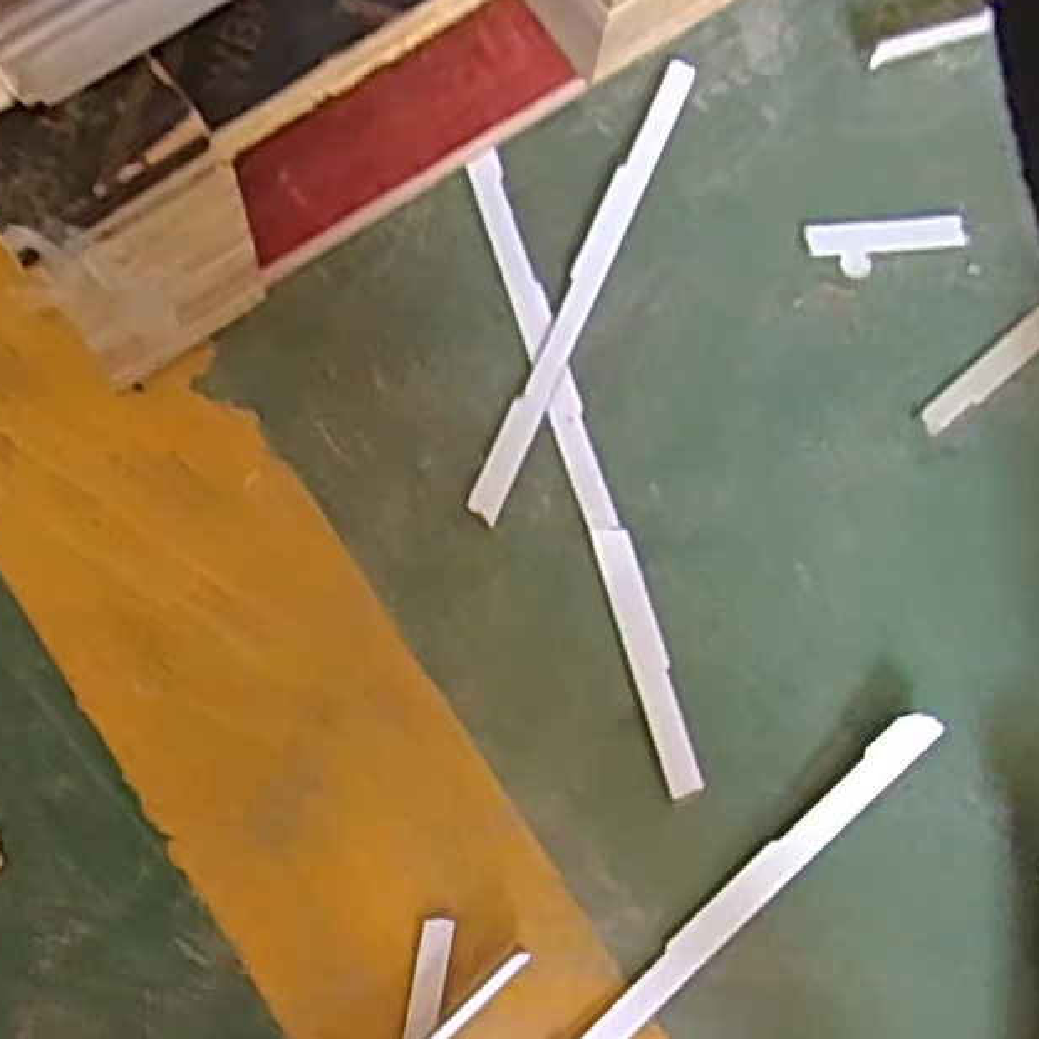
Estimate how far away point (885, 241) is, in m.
0.461
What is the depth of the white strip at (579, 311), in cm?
45.1
